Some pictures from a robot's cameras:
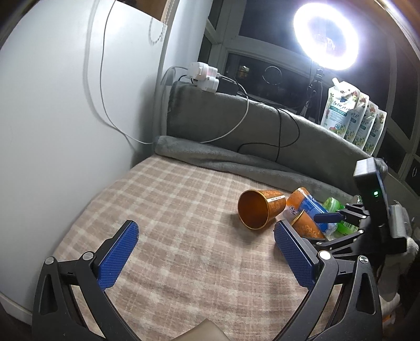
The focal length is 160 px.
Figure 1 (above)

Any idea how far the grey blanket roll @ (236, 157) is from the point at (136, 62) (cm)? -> Around 35.8 centimetres.
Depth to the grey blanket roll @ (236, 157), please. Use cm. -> Around 42.3 centimetres.
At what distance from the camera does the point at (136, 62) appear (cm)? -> Around 29.1 centimetres.
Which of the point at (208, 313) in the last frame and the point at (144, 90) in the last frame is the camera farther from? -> The point at (144, 90) in the last frame.
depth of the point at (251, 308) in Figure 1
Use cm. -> Around 14.9 centimetres.
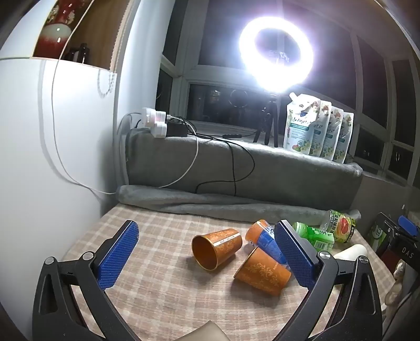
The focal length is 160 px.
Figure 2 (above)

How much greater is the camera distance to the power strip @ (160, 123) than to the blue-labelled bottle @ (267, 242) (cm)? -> Around 11.9 centimetres.
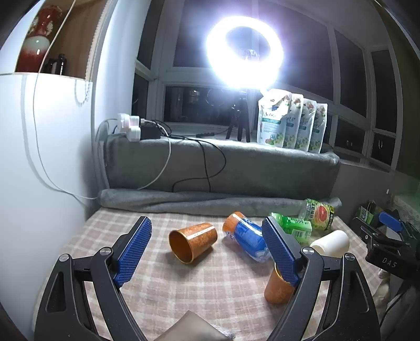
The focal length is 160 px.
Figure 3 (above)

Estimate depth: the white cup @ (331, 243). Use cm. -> Around 24.1 centimetres.
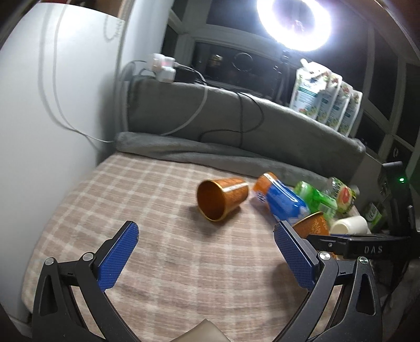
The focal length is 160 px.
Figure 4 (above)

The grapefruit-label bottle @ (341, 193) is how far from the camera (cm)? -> Around 32.4 centimetres.
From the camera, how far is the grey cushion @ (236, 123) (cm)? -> Around 40.1 centimetres.
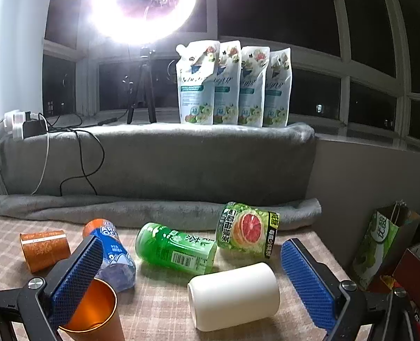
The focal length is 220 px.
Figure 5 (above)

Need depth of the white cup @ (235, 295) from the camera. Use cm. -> Around 19.9 centimetres.
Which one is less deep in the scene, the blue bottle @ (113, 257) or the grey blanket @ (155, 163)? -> The blue bottle.
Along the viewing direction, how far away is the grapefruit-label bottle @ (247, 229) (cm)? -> Around 32.4 centimetres.
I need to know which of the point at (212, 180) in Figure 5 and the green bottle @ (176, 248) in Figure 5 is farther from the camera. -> The point at (212, 180) in Figure 5.
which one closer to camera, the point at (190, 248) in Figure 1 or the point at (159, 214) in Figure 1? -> The point at (190, 248) in Figure 1.
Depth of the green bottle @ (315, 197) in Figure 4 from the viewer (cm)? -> Around 30.6 centimetres.
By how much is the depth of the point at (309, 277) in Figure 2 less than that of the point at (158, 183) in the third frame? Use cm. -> 41.2 centimetres.
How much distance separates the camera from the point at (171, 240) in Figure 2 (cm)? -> Around 33.4 centimetres.
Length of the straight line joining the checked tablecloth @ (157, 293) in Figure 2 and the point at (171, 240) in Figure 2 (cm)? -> Around 14.1 centimetres.
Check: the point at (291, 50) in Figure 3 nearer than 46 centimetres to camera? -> No.
